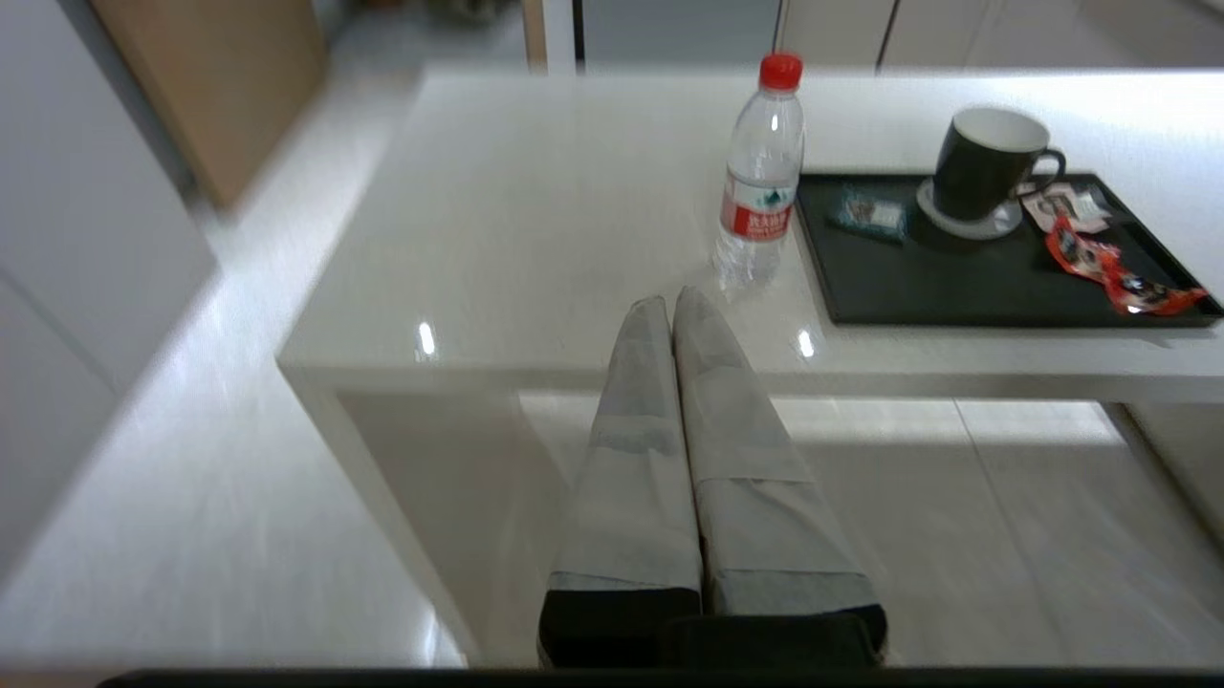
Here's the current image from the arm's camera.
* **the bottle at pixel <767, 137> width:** 6 cm.
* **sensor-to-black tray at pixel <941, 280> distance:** 62 cm.
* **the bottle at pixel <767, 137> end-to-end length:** 21 cm.
